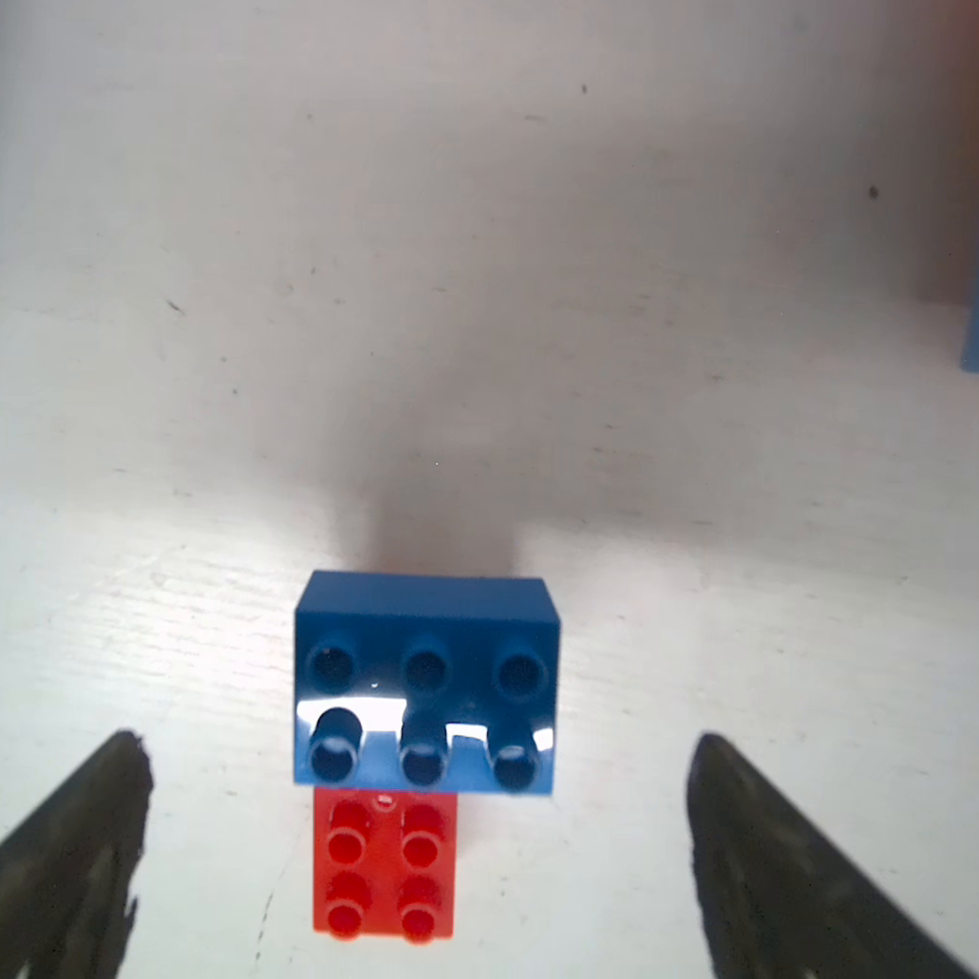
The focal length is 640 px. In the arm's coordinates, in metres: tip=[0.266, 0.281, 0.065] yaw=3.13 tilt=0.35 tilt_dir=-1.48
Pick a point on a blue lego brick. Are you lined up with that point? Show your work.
Blue lego brick: at (424, 687)
Spot straight below the gripper: (410, 702)
Error right in the image: about 0.002 m
Error up in the image: about 0.002 m
Image right, in the arm's axes = (cos(yaw), sin(yaw)) = (cos(3.13), sin(3.13)) = (-1.000, 0.012)
Image up, in the arm's axes = (-sin(yaw), cos(yaw)) = (-0.012, -1.000)
Move = error right * image right + error up * image up = 0.002 * (-1.000, 0.012) + 0.002 * (-0.012, -1.000) = (-0.002, -0.002) m
Goal = tip + move = (0.266, 0.281) + (-0.002, -0.002) = (0.264, 0.279) m
Distance to move = sqrt((-0.002)^2 + (-0.002)^2) = 0.003 m
Lined up (within 0.02 m)? 0.003 < 0.02, so yes
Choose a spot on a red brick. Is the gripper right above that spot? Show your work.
Red brick: at (384, 866)
Spot straight below the gripper: (410, 702)
Error right in the image: about -0.006 m
Error up in the image: about -0.049 m
Image right, in the arm's axes = (cos(yaw), sin(yaw)) = (cos(3.13), sin(3.13)) = (-1.000, 0.012)
Image up, in the arm's axes = (-sin(yaw), cos(yaw)) = (-0.012, -1.000)
Move = error right * image right + error up * image up = -0.006 * (-1.000, 0.012) + (-0.049) * (-0.012, -1.000) = (0.007, 0.049) m
Goal = tip + move = (0.266, 0.281) + (0.007, 0.049) = (0.273, 0.330) m
Distance to move = sqrt(0.007^2 + 0.049^2) = 0.049 m
Lined up (within 0.02 m)? 0.049 >= 0.02, so no
